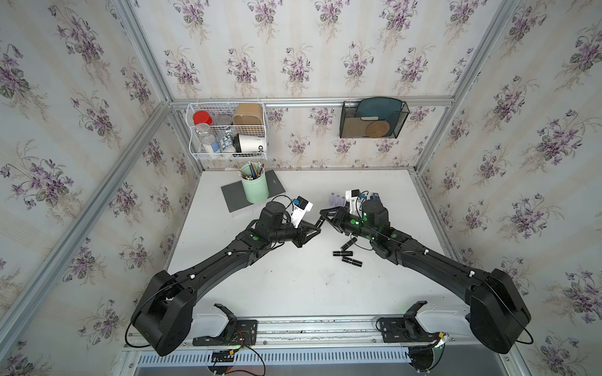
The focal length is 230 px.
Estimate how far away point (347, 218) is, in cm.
70.7
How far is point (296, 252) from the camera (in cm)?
92.7
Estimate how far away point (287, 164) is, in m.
1.25
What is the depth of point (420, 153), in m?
1.20
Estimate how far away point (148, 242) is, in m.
0.82
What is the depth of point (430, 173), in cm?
118.5
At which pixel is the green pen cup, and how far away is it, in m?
(254, 179), 0.920 m
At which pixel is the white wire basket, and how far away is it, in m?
(227, 131), 0.957 m
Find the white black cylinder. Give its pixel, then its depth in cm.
(243, 143), 94.0 cm
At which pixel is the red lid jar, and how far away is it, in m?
(199, 117), 0.926 m
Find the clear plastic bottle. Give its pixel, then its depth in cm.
(206, 140), 92.8 cm
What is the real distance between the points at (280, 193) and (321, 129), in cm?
36.7
